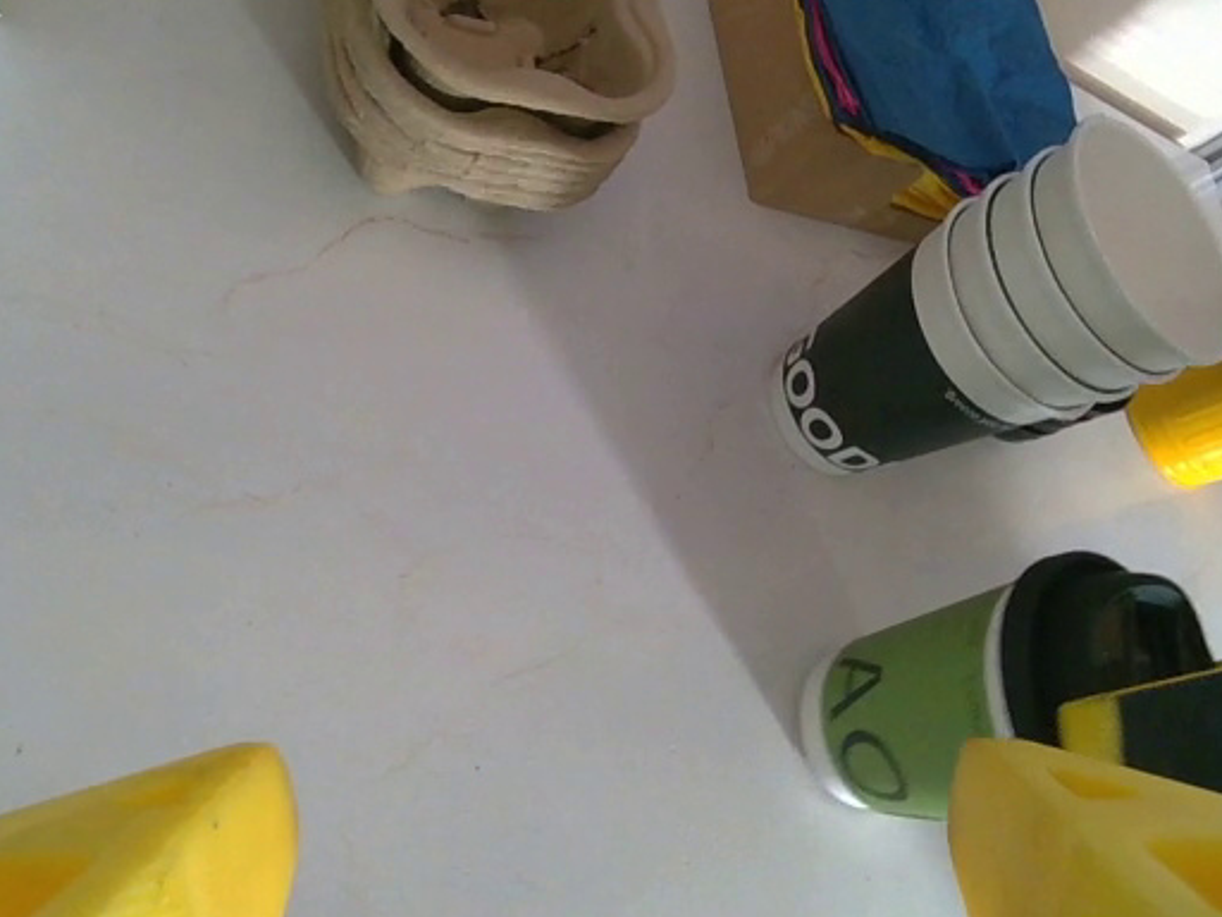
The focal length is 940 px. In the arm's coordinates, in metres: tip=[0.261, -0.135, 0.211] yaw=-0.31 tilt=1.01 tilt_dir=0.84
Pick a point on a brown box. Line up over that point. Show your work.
Brown box: at (803, 165)
Going straight down, the gripper lands at: (216, 842)
Gap right in the image: about 0.201 m
Gap up in the image: about 0.284 m
Image right, in the arm's axes = (cos(yaw), sin(yaw)) = (cos(-0.31), sin(-0.31)) = (0.952, -0.305)
Image up, in the arm's axes = (-sin(yaw), cos(yaw)) = (0.305, 0.952)
Move = gap right * image right + gap up * image up = 0.201 * (0.952, -0.305) + 0.284 * (0.305, 0.952) = (0.278, 0.209) m
New position = tip + move = (0.261, -0.135) + (0.278, 0.209) = (0.539, 0.074) m
Distance to move = sqrt(0.278^2 + 0.209^2) = 0.348 m
Already lined up (within 0.02 m)? 0.348 >= 0.02, so no
